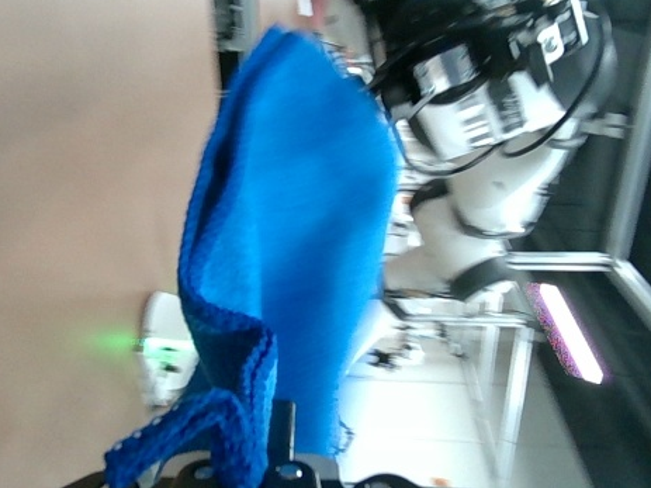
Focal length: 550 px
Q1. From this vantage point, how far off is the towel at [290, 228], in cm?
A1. about 23.3cm

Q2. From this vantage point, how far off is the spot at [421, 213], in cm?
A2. about 66.2cm

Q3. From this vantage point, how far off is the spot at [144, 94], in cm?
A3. about 102.4cm

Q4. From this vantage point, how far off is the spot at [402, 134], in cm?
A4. about 44.8cm

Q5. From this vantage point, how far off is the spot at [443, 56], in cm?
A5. about 39.6cm

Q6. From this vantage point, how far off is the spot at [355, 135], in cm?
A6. about 25.1cm

